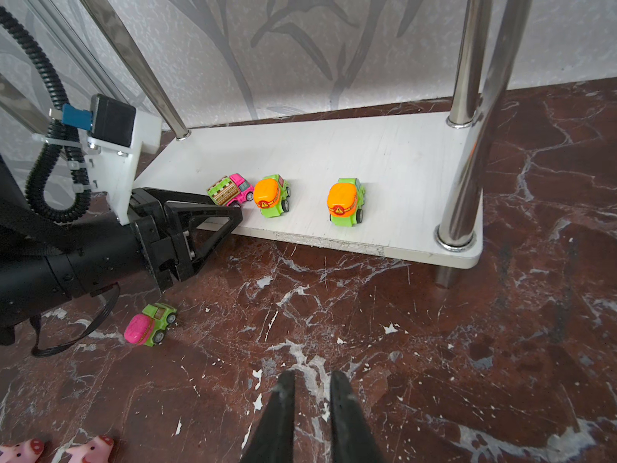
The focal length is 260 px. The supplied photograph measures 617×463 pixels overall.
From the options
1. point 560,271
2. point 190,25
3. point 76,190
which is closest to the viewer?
point 76,190

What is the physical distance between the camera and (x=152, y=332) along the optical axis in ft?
1.012

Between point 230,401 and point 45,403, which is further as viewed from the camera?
point 45,403

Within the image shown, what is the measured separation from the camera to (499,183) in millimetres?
317

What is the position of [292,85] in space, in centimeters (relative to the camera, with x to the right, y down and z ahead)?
(-3.4, -29.1, 55.8)

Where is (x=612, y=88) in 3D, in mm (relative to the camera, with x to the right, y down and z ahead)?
(416, -183, 358)

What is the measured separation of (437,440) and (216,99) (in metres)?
0.710

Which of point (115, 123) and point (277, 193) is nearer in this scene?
point (115, 123)

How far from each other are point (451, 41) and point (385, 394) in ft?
1.621

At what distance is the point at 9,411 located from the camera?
319 mm

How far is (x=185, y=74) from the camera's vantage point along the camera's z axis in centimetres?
61.7

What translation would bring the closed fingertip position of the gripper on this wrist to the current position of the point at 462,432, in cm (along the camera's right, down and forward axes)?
(11.7, 9.1, 10.2)

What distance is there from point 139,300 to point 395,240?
35.6 centimetres

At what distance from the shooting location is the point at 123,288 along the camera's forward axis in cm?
39.2

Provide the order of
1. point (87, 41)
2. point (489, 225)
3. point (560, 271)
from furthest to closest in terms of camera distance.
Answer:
1. point (87, 41)
2. point (489, 225)
3. point (560, 271)

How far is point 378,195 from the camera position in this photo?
0.890 ft

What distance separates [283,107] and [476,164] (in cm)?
52.7

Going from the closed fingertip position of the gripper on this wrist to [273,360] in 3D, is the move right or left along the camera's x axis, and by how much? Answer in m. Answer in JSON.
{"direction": "left", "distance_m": 0.034}

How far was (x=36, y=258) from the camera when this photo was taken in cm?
19.2

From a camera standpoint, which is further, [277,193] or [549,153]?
[549,153]

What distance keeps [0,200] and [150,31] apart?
578 millimetres

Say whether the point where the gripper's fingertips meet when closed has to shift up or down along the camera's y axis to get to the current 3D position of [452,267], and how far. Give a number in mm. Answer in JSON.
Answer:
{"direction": "up", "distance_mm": 23}

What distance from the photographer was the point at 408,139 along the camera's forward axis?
0.311 meters

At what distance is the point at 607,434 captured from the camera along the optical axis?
0.175 meters

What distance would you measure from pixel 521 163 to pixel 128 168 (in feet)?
1.413

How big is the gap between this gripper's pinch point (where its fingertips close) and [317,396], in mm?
168

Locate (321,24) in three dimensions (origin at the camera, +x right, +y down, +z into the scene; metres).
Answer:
(0.023, -0.341, 0.463)
